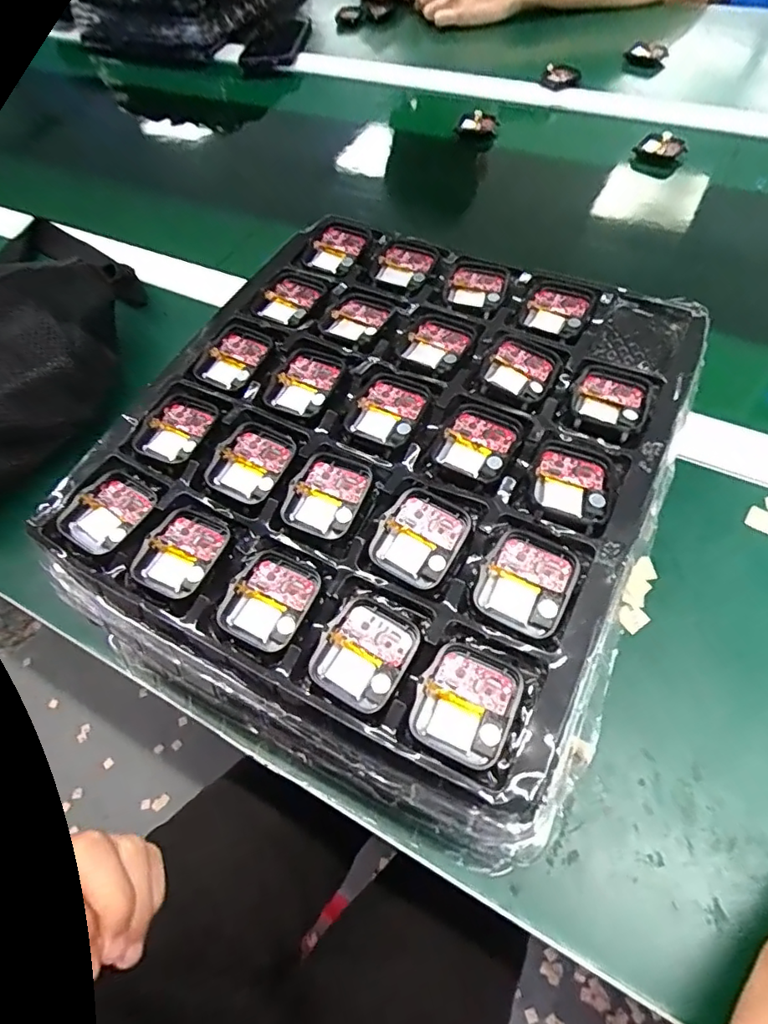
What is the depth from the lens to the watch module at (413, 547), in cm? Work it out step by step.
Edges: (438, 503), (397, 579)
Actual span across the view ~ 4.0 cm
Span in the image = sqrt((438 - 397)**2 + (579 - 503)**2) = 86 px
Focal length ~ 550 px
Distance = focal length * actual span / span in the image = 550 * 4.0 / 86 = 25.6 cm
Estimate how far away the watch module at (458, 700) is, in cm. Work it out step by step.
Edges: (486, 660), (441, 755)
Actual span across the view ~ 4.2 cm
Span in the image = sqrt((486 - 441)**2 + (755 - 660)**2) = 105 px
Distance = focal length * actual span / span in the image = 550 * 4.2 / 105 = 22.0 cm
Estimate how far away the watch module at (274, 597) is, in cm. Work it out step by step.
Edges: (291, 561), (245, 643)
Actual span across the view ~ 4.3 cm
Span in the image = sqrt((291 - 245)**2 + (643 - 561)**2) = 94 px
Distance = focal length * actual span / span in the image = 550 * 4.3 / 94 = 25.2 cm
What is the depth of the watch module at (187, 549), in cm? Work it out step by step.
Edges: (205, 516), (155, 592)
Actual span across the view ~ 4.3 cm
Span in the image = sqrt((205 - 155)**2 + (592 - 516)**2) = 91 px
Distance = focal length * actual span / span in the image = 550 * 4.3 / 91 = 26.0 cm
